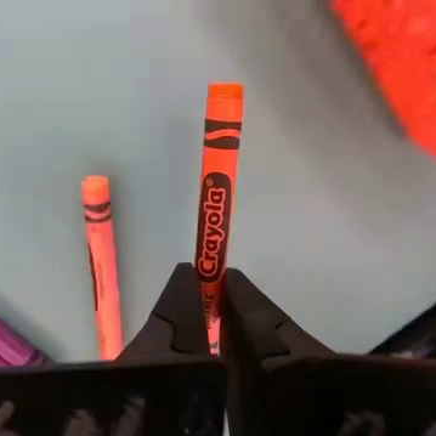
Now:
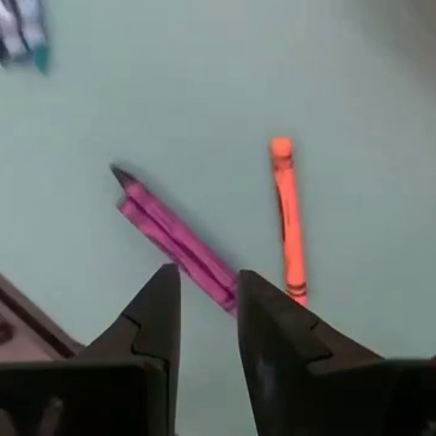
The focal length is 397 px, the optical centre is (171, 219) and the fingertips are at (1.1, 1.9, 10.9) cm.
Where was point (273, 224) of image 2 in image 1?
[84, 290]
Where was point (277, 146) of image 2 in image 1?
[91, 187]
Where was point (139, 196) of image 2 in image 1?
out of view
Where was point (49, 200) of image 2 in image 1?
out of view
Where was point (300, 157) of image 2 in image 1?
[122, 207]
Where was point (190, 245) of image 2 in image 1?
out of view
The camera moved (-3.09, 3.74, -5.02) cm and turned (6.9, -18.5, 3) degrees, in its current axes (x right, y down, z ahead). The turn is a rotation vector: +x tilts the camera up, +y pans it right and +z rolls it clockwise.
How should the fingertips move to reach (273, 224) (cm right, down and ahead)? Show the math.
In image 1: (84, 290)
Lens distortion: small
Corrected for the turn = (84, 290) rotated by (-6.9, 18.5, -3) degrees = (218, 341)
Shift in y = 341 - 224 = 117 px
Pixels from centre = 341 - 219 = 122 px
Depth = (focal length × move down - pixels from centre × move ahead) / shift = (397 × 3.74 - 122 × (-5.02)) / 117 = (1484.78 - (-612.44)) / 117 = 2097.22 / 117 = 17.9 cm
Right of the camera = (x - centre x) × depth / focal length = (273 - 171) × 17.9 / 397 = 4.6 cm
Down from the camera = (y - centre y) × depth / focal length = (224 - 219) × 17.9 / 397 = 0.2 cm
From the fingertips = (right, down, depth) - fingertips = (4.6, 0.2, 17.9) - (1.1, 1.9, 10.9) = (3.5, -1.7, 7.0) cm
Between the fingers? no
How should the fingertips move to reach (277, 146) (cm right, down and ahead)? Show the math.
In image 1: (91, 187)
Lens distortion: small
Corrected for the turn = (91, 187) rotated by (-6.9, 18.5, -3) degrees = (220, 236)
Shift in y = 236 - 146 = 90 px
Pixels from centre = 236 - 219 = 17 px
Depth = (focal length × move down - pixels from centre × move ahead) / shift = (397 × 3.74 - 17 × (-5.02)) / 90 = (1484.78 - (-85.34)) / 90 = 1570.12 / 90 = 17.4 cm
Right of the camera = (x - centre x) × depth / focal length = (277 - 171) × 17.4 / 397 = 4.6 cm
Down from the camera = (y - centre y) × depth / focal length = (146 - 219) × 17.4 / 397 = -3.2 cm
From the fingertips = (right, down, depth) - fingertips = (4.6, -3.2, 17.4) - (1.1, 1.9, 10.9) = (3.5, -5.1, 6.5) cm
Between the fingers? no
